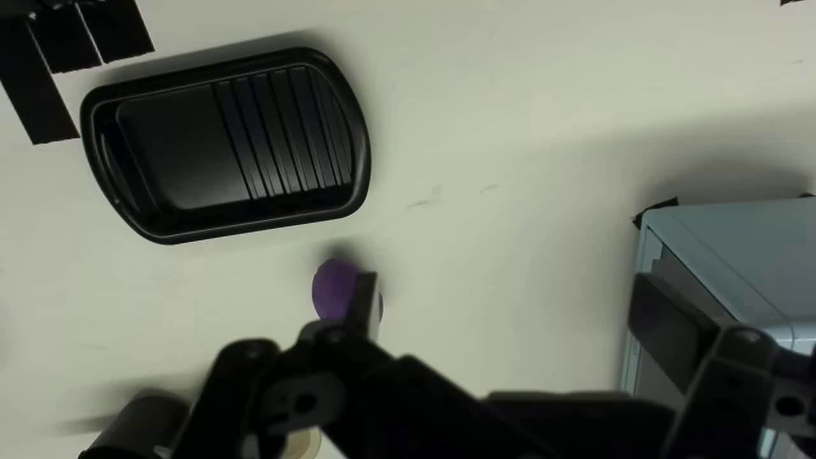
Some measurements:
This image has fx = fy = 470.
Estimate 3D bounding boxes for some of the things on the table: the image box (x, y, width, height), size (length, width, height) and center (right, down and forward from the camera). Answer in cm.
- black rectangular tray: [81, 48, 289, 196], [25.1, 15.1, 2.4], [-16.3, -7.2, 43.3] cm

